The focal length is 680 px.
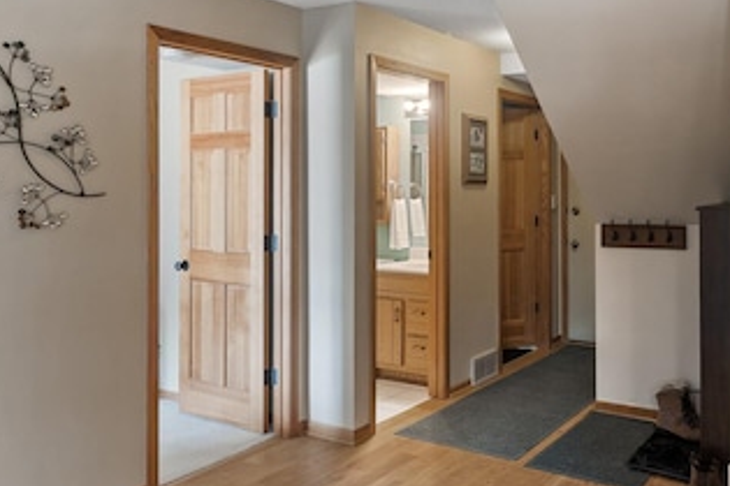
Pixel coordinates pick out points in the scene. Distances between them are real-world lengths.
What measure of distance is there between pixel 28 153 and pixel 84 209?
291 mm

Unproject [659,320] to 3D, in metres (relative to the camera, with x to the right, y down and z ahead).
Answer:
(1.74, 0.46, 3.79)

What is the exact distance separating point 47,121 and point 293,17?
1.38m

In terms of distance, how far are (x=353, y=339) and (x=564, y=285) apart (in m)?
2.67

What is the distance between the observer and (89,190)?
2998 mm

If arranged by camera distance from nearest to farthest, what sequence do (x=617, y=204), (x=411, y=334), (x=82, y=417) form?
(x=82, y=417) → (x=617, y=204) → (x=411, y=334)

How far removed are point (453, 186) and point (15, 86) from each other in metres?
2.40

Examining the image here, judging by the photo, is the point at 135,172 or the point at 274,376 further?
the point at 274,376

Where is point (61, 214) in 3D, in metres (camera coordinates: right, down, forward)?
(-1.13, -0.13, 2.92)

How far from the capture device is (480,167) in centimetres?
455

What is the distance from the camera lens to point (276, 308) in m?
3.90

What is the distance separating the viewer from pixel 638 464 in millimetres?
3145

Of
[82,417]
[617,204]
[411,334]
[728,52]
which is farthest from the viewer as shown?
[411,334]

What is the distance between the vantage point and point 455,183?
14.2ft

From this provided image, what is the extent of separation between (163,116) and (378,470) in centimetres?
264

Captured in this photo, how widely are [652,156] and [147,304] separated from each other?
252 cm

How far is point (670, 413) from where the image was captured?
136 inches

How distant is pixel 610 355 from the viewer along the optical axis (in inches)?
156

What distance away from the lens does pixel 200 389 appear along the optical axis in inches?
171

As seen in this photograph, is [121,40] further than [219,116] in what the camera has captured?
No

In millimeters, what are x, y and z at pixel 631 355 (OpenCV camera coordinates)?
(1602, 676, 3889)

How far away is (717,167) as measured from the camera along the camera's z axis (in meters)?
3.23
